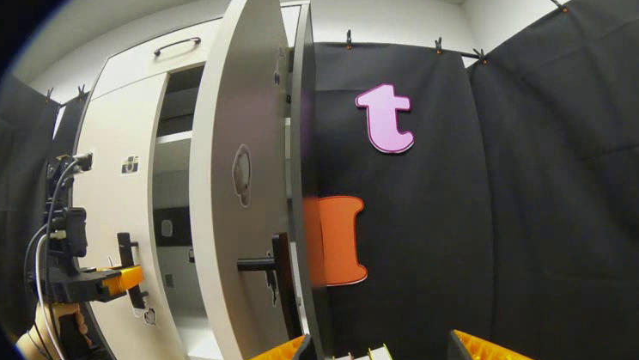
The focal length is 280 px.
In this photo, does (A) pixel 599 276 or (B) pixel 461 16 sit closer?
(A) pixel 599 276

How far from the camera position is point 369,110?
0.418m

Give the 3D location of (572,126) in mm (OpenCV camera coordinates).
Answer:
(329, -98, 248)

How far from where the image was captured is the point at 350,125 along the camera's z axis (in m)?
0.417

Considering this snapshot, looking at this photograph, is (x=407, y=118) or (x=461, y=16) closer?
(x=407, y=118)

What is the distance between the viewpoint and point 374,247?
39.3cm

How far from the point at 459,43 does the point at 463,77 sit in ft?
1.940

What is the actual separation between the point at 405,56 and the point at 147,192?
463 millimetres

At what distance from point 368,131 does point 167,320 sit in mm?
380

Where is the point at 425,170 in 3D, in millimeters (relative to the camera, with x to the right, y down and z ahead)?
(166, -19, 411)

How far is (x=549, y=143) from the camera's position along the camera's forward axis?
291 millimetres

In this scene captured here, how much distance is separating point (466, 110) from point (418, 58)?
0.141 meters

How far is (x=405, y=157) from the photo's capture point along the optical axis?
41.6cm

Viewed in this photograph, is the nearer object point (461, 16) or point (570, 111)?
point (570, 111)

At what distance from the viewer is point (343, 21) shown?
2.453 feet

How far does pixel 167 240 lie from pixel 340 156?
0.935 ft

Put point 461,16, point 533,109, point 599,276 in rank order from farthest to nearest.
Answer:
point 461,16 → point 533,109 → point 599,276

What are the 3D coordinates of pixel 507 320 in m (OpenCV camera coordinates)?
(0.308, 0.266, 0.326)

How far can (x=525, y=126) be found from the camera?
335mm

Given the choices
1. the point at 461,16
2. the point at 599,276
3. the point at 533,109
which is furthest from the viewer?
the point at 461,16

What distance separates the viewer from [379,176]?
1.347ft

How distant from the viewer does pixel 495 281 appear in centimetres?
37.0

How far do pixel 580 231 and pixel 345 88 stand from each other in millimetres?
426
